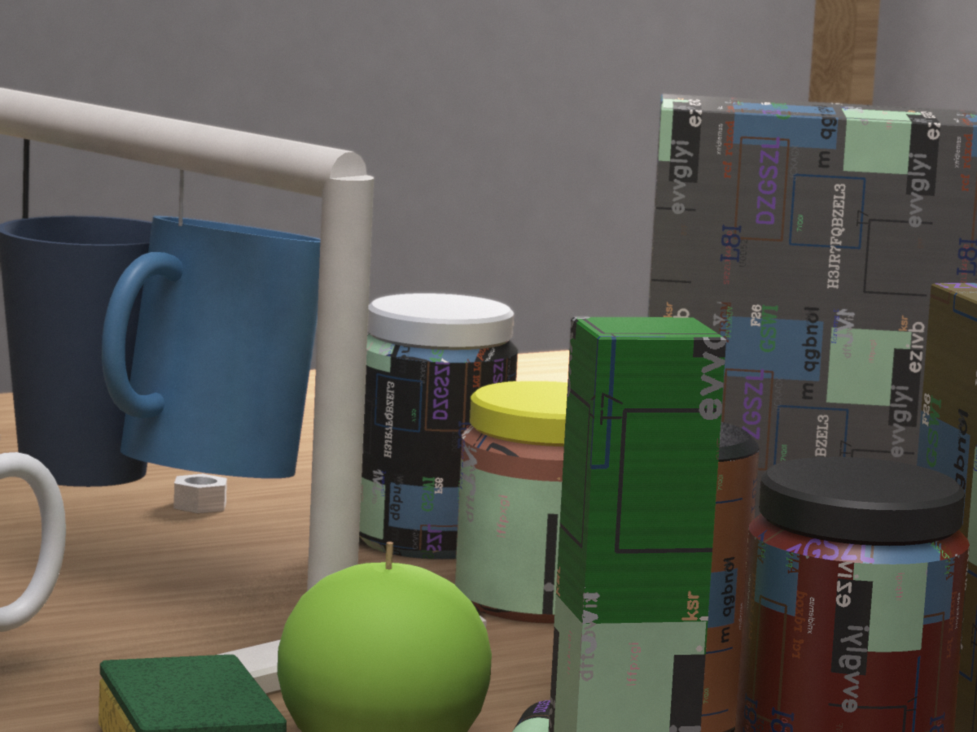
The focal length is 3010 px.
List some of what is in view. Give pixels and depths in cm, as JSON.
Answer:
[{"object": "cup", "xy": [68, 341], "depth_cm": 134.1}, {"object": "jar", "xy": [424, 413], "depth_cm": 143.8}]

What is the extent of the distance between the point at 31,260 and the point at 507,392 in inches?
8.81

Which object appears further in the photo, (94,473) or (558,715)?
(94,473)

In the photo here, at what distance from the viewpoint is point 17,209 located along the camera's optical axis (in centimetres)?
505.7

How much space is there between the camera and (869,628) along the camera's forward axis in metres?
1.017

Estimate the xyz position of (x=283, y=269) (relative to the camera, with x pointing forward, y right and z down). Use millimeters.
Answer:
(1316, -89, -42)

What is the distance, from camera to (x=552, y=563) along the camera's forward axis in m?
1.348

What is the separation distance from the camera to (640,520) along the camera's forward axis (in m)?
1.002

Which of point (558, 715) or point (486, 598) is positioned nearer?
point (558, 715)

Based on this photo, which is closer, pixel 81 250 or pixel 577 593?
pixel 577 593

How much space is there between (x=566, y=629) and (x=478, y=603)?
1.121 feet

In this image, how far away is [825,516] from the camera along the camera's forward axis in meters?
1.016

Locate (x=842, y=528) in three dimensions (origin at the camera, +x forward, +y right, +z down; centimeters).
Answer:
(101.5, 11.9, 5.5)

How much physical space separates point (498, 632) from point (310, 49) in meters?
3.415

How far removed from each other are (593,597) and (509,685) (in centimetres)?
27.0

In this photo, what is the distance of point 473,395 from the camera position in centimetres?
137.3

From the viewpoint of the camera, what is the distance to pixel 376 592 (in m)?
1.134

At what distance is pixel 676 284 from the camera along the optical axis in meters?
1.446
